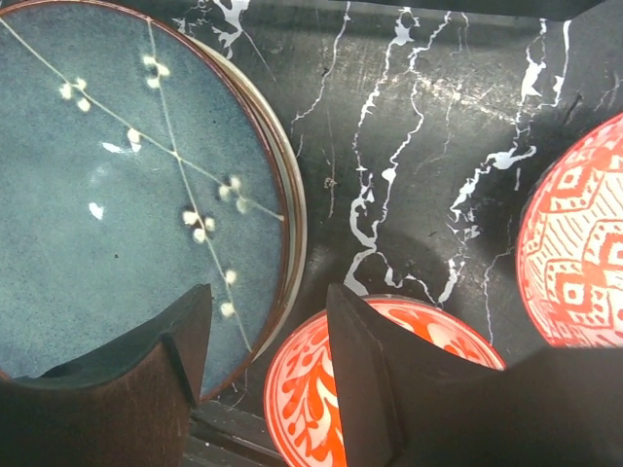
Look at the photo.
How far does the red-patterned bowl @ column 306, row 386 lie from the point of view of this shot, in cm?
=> Looks like 23.0 centimeters.
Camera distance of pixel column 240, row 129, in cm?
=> Estimated at 18.1 centimeters.
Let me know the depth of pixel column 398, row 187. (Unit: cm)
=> Around 23.2 centimeters.
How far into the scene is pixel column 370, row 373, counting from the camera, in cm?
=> Somewhere near 8.4 centimeters.
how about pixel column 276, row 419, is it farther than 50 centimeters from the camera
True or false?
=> false
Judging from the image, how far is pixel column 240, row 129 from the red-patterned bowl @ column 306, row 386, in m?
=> About 0.140 meters.
